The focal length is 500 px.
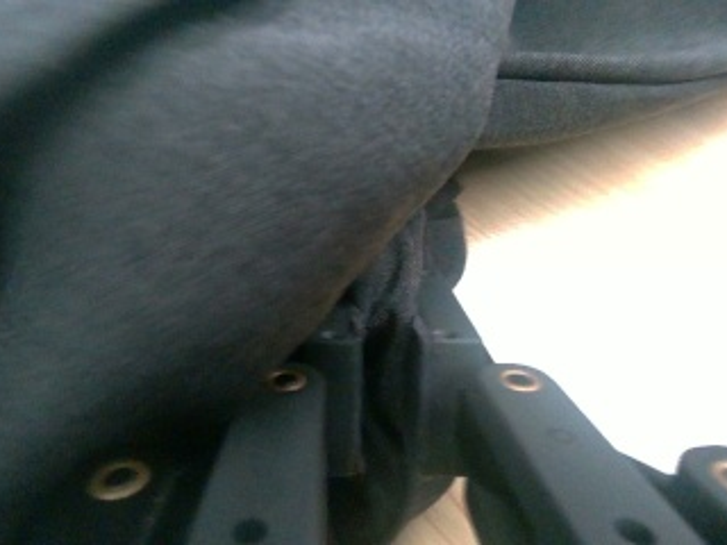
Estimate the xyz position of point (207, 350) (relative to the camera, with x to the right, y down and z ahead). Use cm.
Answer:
(-2.0, 1.0, 6.3)

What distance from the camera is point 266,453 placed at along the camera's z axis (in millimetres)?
58

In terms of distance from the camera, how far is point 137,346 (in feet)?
0.191

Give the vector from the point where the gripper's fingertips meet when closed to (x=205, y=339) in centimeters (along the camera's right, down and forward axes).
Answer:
(-2.0, 0.2, -5.1)

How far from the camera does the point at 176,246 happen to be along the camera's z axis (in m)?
0.059

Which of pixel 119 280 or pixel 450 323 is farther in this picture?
pixel 450 323

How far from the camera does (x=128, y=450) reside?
0.205ft

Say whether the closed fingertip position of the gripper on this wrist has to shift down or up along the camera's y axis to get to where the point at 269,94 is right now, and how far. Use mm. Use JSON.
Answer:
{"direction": "up", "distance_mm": 29}

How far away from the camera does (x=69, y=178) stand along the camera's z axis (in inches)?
2.27

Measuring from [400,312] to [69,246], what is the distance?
51 millimetres

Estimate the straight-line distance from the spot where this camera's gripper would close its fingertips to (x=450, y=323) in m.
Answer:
0.032

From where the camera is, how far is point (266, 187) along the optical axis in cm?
6.2

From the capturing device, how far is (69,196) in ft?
0.188

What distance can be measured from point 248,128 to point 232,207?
10mm

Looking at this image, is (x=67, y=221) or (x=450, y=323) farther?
(x=450, y=323)

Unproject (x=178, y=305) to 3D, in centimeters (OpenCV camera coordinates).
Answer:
(-2.3, 0.4, 5.9)

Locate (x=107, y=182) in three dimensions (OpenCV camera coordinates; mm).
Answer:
(-31, -11, 58)

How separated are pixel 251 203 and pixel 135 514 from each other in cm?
3.9

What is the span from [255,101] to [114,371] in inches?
1.47

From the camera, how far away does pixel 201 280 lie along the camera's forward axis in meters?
0.060

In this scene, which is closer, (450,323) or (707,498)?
(707,498)

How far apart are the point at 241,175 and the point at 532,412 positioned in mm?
48

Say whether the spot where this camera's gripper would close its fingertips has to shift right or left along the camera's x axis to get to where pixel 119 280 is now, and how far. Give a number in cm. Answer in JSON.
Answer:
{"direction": "left", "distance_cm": 2.9}

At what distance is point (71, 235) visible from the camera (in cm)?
5.7
